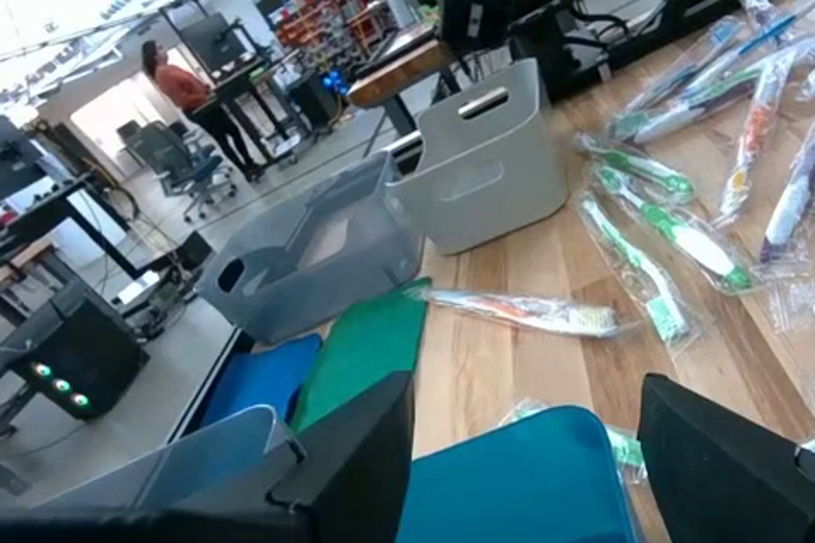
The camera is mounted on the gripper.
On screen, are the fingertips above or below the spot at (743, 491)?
above
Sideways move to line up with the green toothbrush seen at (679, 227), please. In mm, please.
right 115
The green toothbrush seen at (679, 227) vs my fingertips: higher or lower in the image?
higher
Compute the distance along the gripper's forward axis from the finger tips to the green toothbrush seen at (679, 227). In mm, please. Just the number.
258
